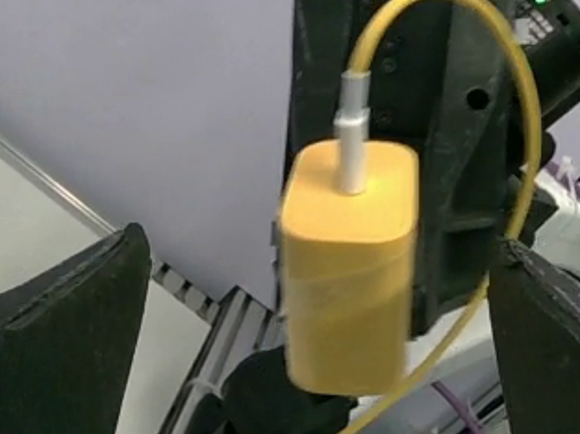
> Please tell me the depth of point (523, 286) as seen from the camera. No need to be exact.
12 centimetres
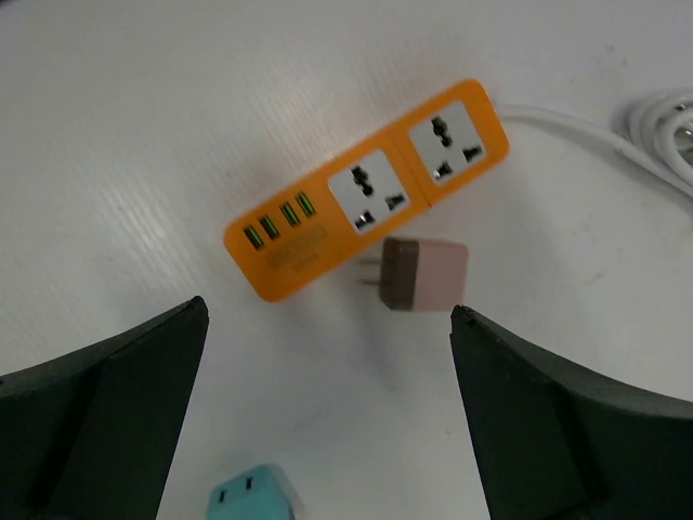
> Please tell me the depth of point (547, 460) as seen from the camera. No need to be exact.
8 centimetres
